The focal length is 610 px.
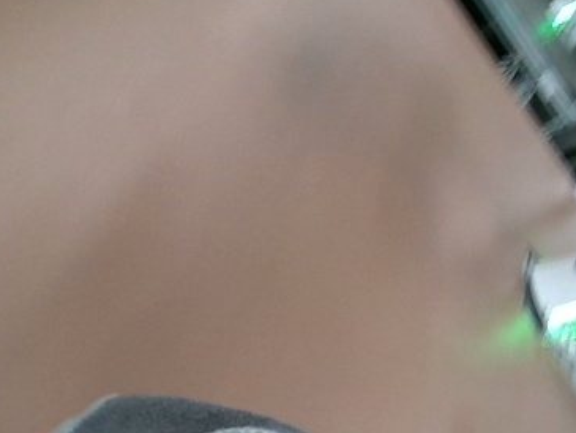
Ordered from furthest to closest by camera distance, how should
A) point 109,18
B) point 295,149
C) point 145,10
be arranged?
point 295,149 → point 145,10 → point 109,18

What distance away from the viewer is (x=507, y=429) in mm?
803

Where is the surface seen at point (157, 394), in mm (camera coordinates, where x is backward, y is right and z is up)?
(-457, -99, -134)

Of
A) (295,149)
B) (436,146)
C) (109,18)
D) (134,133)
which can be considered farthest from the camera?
(436,146)

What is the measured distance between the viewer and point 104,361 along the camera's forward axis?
0.438 m

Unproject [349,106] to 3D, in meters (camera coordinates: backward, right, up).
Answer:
(-0.887, 0.089, 0.155)

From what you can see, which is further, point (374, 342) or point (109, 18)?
point (374, 342)

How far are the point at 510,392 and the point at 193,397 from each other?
56.0 centimetres

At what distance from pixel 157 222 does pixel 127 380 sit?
0.479ft

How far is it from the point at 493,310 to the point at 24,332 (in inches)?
28.54

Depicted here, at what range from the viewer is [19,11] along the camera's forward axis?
534mm

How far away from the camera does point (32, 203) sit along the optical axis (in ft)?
1.502

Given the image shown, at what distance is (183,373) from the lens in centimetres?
48.1

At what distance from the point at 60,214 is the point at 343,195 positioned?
38.3 cm

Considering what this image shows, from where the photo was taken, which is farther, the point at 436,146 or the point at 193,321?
the point at 436,146

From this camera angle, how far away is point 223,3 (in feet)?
2.519

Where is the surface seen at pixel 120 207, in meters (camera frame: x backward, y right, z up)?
(-0.513, -0.137, 0.006)

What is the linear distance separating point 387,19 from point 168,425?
3.571ft

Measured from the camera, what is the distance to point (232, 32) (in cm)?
75.3

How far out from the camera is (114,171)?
527 mm

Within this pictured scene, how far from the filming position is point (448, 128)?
44.78 inches

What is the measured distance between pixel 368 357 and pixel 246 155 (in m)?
0.255
